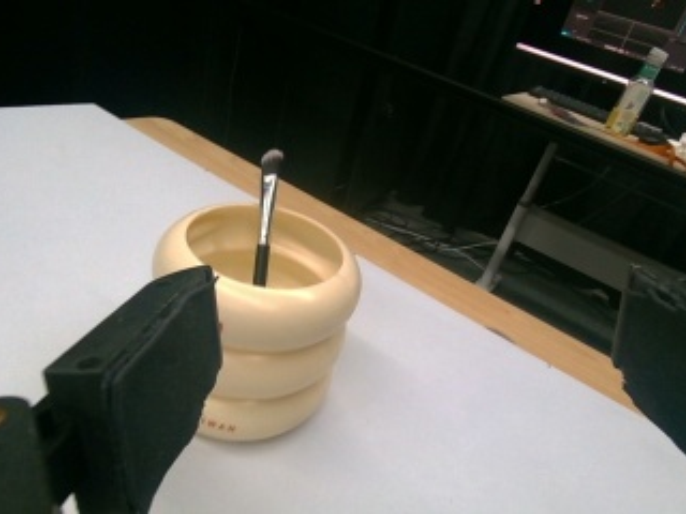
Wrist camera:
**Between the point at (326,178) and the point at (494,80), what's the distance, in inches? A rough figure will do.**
Best guess: 33 inches.

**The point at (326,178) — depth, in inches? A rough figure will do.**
67 inches from the camera.

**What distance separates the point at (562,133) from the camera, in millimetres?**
Around 1003 millimetres.

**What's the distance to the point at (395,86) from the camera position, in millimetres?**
Roughly 1562 millimetres.

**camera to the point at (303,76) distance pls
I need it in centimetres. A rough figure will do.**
The camera is 157 centimetres from the point at (303,76).

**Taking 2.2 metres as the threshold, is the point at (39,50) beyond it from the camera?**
No

